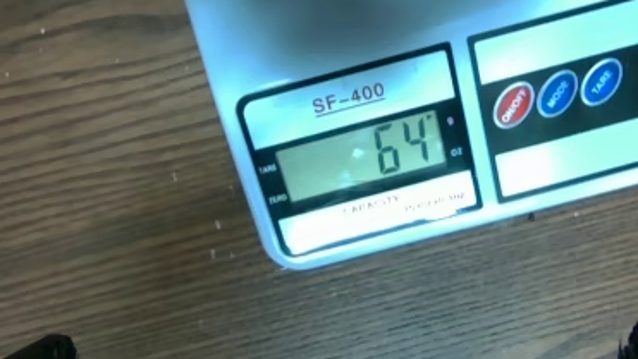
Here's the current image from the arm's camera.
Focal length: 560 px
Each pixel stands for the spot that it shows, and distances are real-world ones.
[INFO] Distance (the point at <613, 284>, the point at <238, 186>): 14.3 cm.
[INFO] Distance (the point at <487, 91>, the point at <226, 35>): 8.2 cm.
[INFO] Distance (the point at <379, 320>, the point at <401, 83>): 9.0 cm.
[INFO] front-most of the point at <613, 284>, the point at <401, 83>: The point at <401, 83>.
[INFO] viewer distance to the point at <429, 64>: 16.9 cm.
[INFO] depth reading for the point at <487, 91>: 17.1 cm.
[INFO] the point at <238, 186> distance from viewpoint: 20.0 cm.
